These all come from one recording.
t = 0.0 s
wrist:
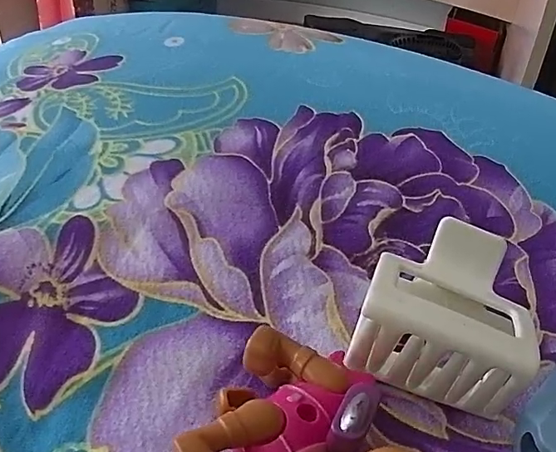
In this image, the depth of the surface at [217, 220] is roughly 18.9 centimetres.
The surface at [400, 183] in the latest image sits 21.4 centimetres from the camera.
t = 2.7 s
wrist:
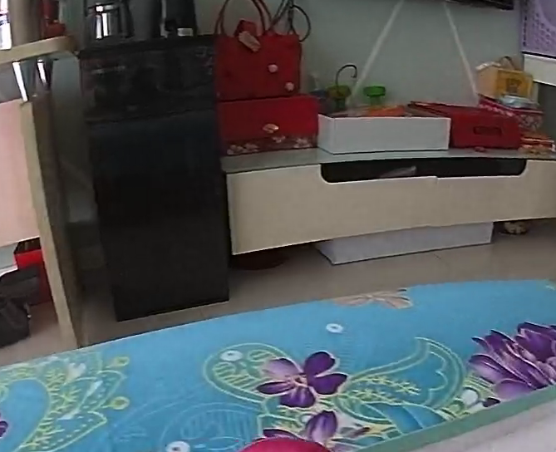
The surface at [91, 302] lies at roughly 139.2 centimetres from the camera.
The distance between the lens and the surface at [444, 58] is 183.9 centimetres.
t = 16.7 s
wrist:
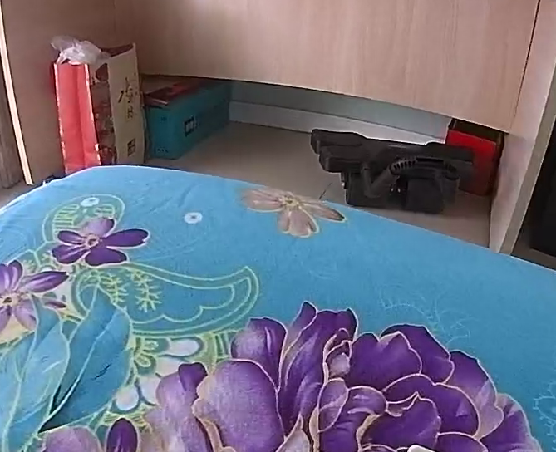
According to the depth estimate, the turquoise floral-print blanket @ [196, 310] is 28.6 centimetres from the camera.
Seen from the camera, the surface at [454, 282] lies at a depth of 31.8 centimetres.
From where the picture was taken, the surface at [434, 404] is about 23.4 centimetres away.
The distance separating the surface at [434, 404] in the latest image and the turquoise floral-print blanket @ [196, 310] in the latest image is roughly 14.1 centimetres.
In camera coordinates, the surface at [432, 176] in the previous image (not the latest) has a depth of 152.7 centimetres.
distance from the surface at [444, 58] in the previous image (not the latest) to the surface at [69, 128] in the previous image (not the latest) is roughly 134.6 centimetres
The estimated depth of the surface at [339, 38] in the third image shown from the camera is 130.6 centimetres.
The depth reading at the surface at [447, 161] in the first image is 22.8 centimetres.
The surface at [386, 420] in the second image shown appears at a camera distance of 32.4 centimetres.
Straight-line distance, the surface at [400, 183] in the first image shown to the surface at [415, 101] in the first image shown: 8.0 centimetres.
